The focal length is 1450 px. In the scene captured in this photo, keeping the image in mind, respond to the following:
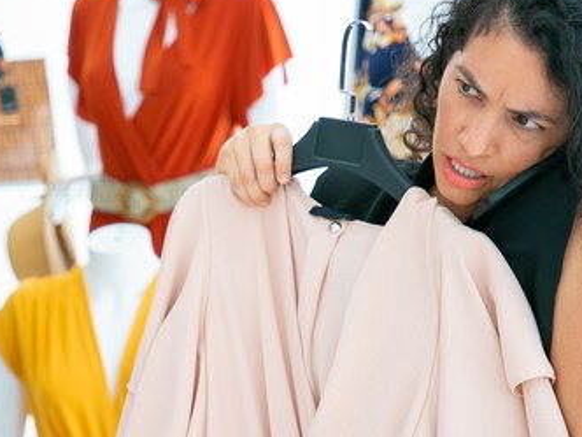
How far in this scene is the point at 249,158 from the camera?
164cm

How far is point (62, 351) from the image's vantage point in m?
2.48

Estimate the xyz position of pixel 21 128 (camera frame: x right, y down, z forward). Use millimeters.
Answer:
(-656, -219, 3506)

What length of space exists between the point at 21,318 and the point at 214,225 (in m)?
0.95

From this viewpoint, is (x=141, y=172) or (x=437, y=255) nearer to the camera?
(x=437, y=255)

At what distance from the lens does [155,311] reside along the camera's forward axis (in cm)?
167

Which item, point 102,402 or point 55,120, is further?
point 55,120

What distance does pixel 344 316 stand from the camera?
5.18 ft

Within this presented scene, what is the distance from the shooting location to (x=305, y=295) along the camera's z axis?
162cm

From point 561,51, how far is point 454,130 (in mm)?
140

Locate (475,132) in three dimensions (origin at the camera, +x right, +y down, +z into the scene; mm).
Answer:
(185, -86, 1478)

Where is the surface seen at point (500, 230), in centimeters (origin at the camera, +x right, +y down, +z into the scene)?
(22, 1, 153)

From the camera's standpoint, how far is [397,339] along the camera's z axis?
60.4 inches

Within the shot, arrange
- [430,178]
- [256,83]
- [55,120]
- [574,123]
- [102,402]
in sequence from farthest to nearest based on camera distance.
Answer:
[55,120] → [256,83] → [102,402] → [430,178] → [574,123]

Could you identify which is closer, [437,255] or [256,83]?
[437,255]

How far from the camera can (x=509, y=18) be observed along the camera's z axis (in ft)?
4.82

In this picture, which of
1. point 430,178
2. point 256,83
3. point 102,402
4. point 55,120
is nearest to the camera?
point 430,178

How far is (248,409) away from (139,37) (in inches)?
68.3

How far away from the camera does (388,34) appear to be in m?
3.12

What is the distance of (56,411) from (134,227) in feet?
1.20

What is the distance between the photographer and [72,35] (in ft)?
10.9

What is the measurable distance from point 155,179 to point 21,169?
0.51 m

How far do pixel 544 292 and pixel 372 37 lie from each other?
1740mm
